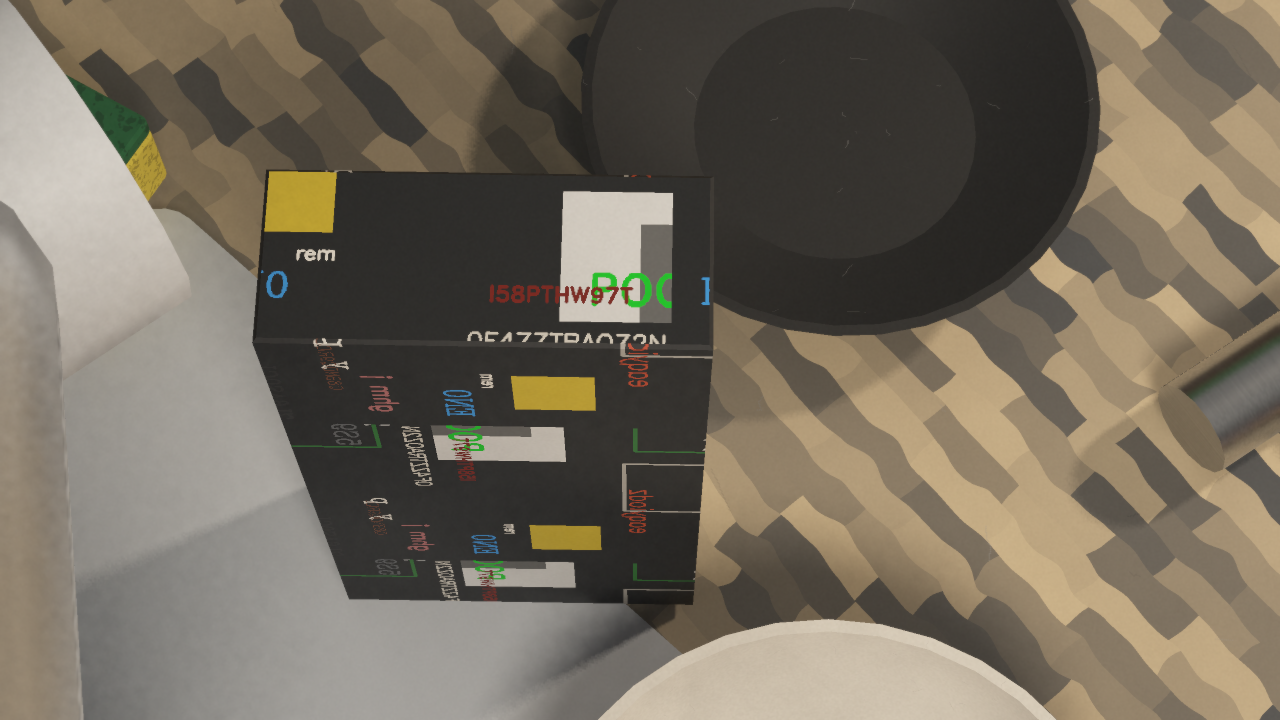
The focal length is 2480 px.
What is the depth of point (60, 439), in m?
0.320
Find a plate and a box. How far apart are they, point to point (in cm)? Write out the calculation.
Plate: pixel (853, 144), depth ≈ 69.2 cm
Box: pixel (494, 377), depth ≈ 49.5 cm
Difference across the image ≈ 10.9 cm
Depth difference = 69.2 − 49.5 = 19.7 cm
Straight-line distance = √(difference across the image² + depth difference²) = √(10.9² + 19.7²) = 22.5 cm
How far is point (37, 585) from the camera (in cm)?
27.5
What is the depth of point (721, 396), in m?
0.668
